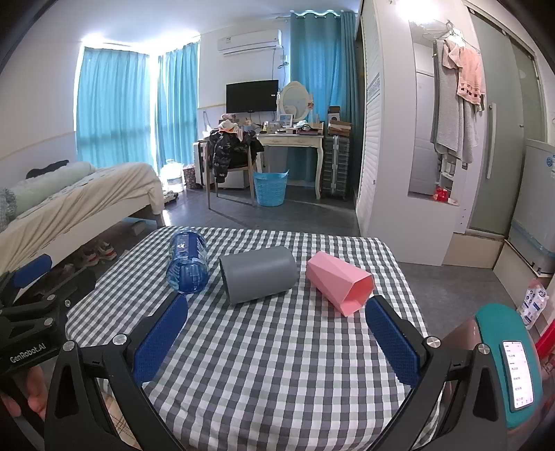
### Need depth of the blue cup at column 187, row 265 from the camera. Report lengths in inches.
11.4 in

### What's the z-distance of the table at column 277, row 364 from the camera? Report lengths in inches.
8.3 in

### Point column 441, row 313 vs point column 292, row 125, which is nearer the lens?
point column 441, row 313

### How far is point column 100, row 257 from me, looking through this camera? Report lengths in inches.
46.3 in

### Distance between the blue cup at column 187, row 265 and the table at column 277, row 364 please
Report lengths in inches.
7.2 in

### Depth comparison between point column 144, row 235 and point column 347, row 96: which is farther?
point column 347, row 96

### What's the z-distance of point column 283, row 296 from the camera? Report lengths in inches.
12.4 in

